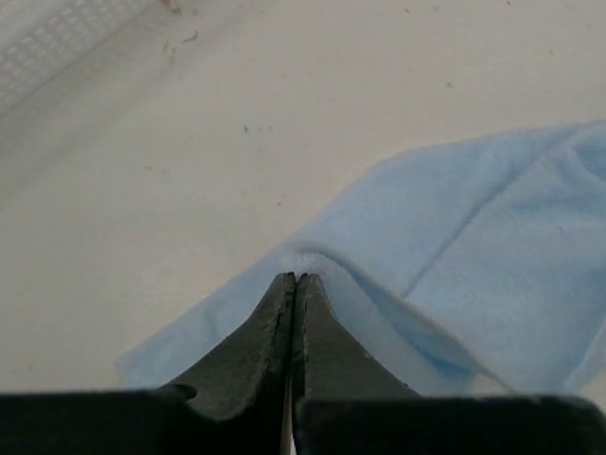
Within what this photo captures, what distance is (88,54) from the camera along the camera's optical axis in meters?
0.416

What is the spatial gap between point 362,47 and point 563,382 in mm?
277

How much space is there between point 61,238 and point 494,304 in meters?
0.308

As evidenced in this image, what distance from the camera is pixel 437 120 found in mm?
388

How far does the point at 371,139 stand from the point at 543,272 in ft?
0.496

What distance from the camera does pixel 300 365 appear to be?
0.088 metres

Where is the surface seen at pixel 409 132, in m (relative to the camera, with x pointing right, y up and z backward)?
(0.080, 0.071, -0.387)

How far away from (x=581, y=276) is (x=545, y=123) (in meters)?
0.118

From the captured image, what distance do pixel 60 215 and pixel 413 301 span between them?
0.262 meters

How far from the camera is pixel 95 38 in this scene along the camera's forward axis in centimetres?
39.8

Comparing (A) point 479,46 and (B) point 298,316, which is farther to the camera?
(A) point 479,46

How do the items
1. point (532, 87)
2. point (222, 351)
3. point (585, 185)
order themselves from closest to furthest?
point (222, 351) < point (585, 185) < point (532, 87)

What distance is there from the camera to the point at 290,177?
1.268ft

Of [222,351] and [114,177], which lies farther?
[114,177]

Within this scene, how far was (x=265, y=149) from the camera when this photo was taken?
392mm

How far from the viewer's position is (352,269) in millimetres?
358

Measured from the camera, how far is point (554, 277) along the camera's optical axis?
342 millimetres

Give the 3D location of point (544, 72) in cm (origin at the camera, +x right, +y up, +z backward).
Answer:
(18.7, 12.0, -38.9)

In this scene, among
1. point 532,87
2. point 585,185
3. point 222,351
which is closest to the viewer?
point 222,351

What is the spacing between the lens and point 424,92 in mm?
392

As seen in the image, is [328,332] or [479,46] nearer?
[328,332]

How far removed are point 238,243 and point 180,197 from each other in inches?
2.19

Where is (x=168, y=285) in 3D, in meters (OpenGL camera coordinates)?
(-0.094, -0.040, -0.378)
